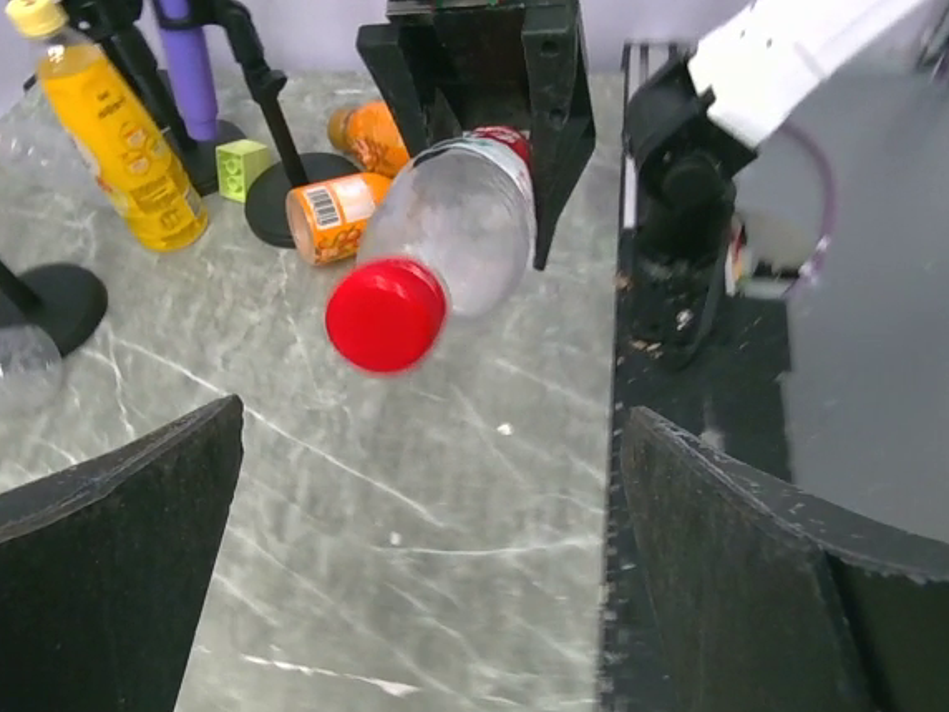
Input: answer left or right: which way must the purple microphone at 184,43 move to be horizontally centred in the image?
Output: right
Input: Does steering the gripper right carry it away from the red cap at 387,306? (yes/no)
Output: yes
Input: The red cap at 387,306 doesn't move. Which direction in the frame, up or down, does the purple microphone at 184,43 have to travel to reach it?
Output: down
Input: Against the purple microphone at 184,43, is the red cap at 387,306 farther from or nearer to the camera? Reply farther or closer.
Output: closer
